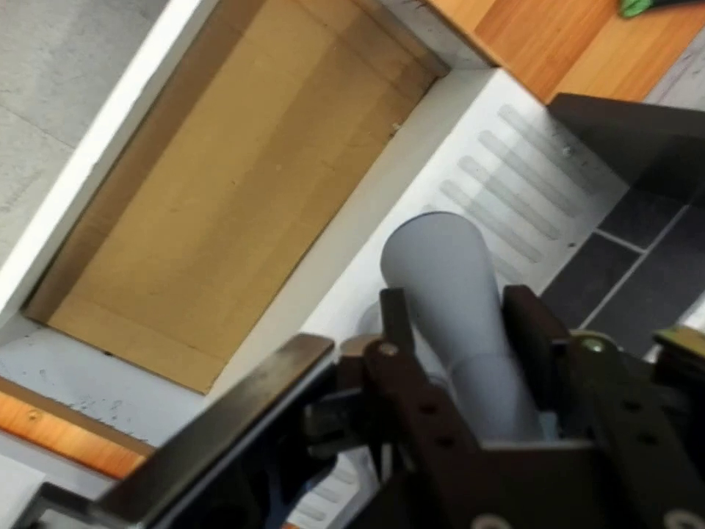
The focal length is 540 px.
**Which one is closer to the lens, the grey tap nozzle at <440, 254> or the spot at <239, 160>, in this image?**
the grey tap nozzle at <440, 254>

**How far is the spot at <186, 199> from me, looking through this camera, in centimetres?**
38.1 centimetres

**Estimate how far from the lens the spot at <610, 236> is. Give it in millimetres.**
320 millimetres

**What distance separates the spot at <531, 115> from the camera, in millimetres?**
307 millimetres

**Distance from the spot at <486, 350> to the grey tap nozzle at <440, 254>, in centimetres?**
3.9 centimetres

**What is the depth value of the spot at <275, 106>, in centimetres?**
37.1 centimetres

